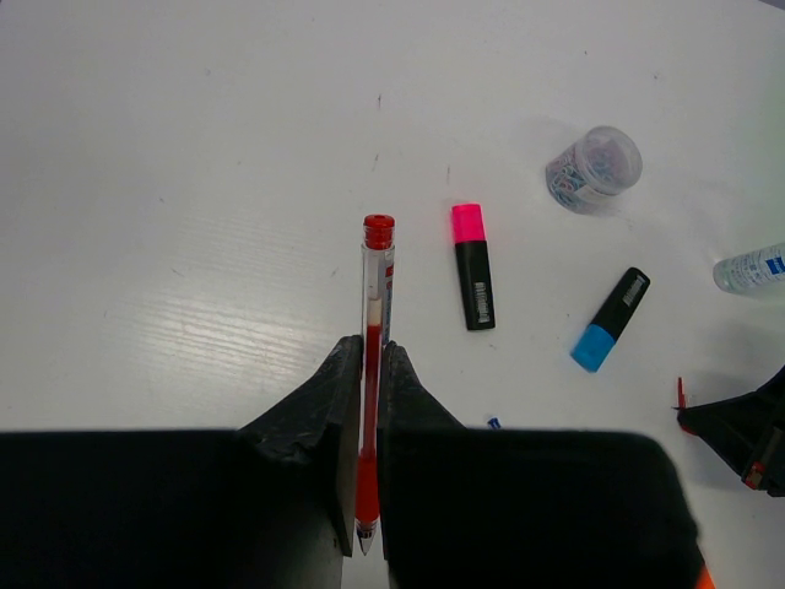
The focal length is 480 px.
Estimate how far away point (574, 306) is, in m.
0.421
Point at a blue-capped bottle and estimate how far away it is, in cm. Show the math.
Pixel: (742, 273)
Opposite edges: (747, 253), (756, 286)
Span in pixels = √((756 - 747)² + (286 - 253)²) = 34 px
Actual span ≈ 3.1 cm
Depth = focal length × actual span / span in pixels = 480 × 3.1 / 34 = 43.8 cm
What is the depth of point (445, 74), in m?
0.435
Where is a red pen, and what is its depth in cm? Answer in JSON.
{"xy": [380, 226], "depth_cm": 12.2}
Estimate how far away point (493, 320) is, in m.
0.390
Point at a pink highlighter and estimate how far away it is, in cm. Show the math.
Pixel: (467, 215)
Opposite edges: (465, 203), (481, 329)
Span in pixels = √((481 - 465)² + (329 - 203)²) = 127 px
Actual span ≈ 10.4 cm
Depth = focal length × actual span / span in pixels = 480 × 10.4 / 127 = 39.3 cm
